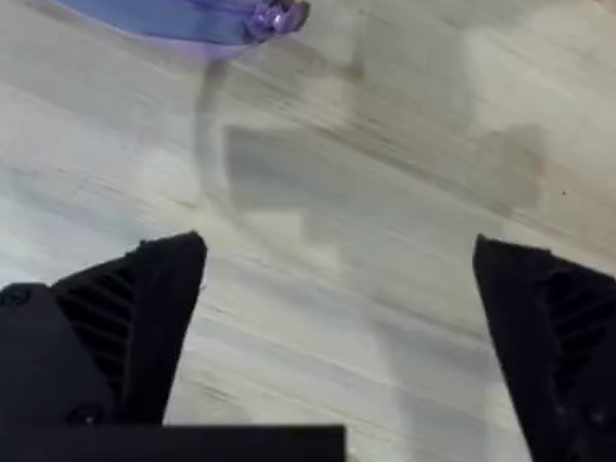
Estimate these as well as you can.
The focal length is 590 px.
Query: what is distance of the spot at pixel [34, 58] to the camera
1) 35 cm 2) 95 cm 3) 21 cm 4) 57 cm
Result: 1) 35 cm
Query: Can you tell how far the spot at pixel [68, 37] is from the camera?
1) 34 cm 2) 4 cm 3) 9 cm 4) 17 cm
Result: 1) 34 cm
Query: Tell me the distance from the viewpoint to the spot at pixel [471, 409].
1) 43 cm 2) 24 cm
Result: 1) 43 cm
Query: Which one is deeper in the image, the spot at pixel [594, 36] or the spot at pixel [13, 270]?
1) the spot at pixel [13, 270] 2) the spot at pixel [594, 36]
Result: 1) the spot at pixel [13, 270]
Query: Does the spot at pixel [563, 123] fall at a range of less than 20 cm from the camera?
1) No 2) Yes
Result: 1) No
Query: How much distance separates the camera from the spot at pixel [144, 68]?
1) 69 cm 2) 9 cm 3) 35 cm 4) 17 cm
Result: 3) 35 cm
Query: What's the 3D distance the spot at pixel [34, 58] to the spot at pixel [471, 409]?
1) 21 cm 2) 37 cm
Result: 2) 37 cm
